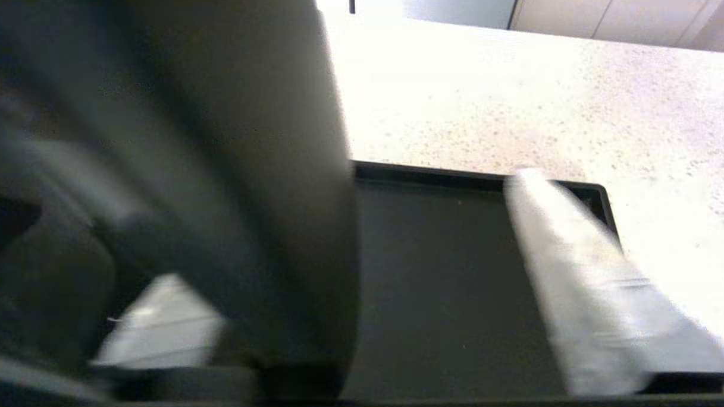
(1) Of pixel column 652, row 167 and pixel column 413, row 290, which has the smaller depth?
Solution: pixel column 413, row 290
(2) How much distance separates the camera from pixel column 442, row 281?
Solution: 8.4 inches
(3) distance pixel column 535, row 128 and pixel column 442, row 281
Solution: 5.9 inches
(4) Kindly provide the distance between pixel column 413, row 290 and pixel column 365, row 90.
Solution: 6.9 inches
